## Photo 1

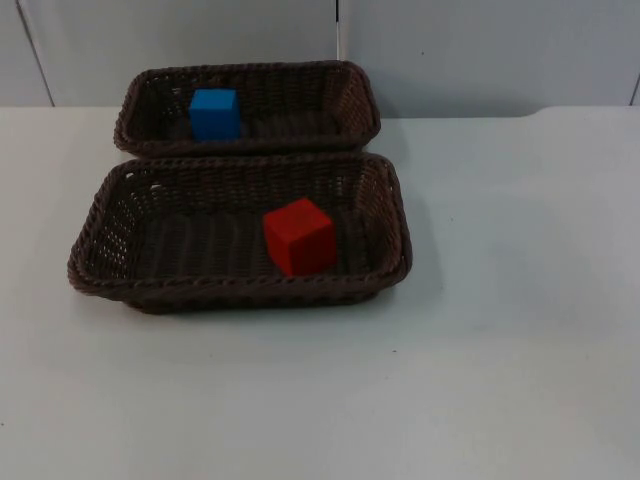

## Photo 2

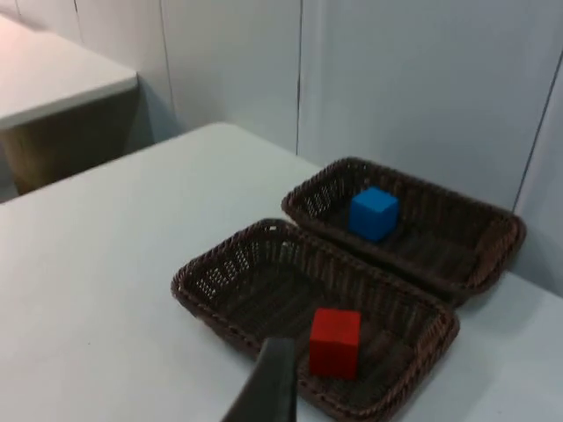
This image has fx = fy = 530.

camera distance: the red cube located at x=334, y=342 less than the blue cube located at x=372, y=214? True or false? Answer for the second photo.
true
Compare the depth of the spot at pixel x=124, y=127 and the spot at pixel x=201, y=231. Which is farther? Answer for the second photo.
the spot at pixel x=124, y=127
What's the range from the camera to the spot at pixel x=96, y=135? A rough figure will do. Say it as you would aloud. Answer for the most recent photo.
one hundred fifty centimetres
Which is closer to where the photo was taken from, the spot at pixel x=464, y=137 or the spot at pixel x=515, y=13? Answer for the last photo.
the spot at pixel x=515, y=13
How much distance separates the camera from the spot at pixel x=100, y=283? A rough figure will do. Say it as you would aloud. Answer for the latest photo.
seventy-one centimetres
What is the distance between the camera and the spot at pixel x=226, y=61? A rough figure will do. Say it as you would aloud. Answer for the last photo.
one hundred three centimetres
